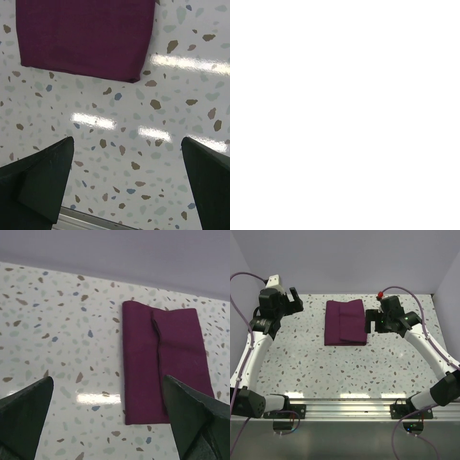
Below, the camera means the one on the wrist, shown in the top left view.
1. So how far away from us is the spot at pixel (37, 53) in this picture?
Approx. 37.7 cm
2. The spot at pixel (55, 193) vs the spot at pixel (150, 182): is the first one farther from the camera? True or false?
False
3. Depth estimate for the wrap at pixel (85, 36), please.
Approx. 33.7 cm
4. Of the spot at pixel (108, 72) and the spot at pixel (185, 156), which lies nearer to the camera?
The spot at pixel (185, 156)
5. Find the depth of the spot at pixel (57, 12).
Approx. 34.4 cm
